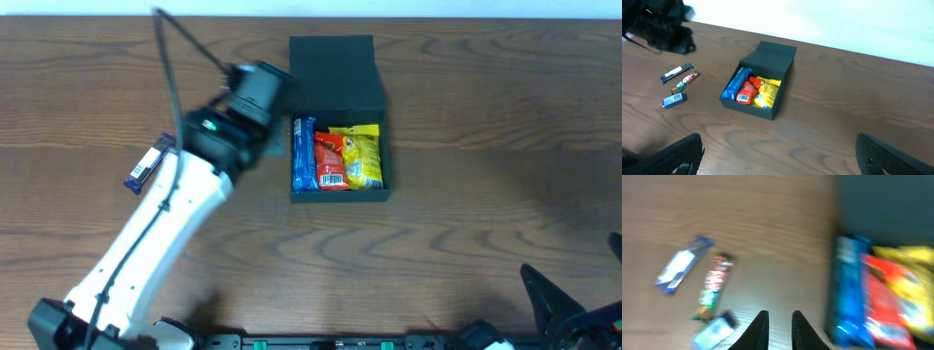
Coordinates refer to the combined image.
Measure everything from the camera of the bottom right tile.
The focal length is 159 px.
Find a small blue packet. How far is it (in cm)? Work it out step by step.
Pixel: (714, 330)
Opposite edges: (708, 324), (722, 340)
Apparent span = √((722 − 708)² + (340 − 324)²) = 21 px
Actual span ≈ 4.1 cm
Depth = focal length × actual span / apparent span = 159 × 4.1 / 21 = 31.0 cm
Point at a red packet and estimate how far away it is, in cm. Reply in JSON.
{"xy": [883, 302], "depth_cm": 23.9}
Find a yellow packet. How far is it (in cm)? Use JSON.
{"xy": [914, 282], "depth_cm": 26.1}
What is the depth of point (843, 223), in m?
0.249
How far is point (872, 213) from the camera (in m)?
0.260
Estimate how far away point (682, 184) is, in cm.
36.0
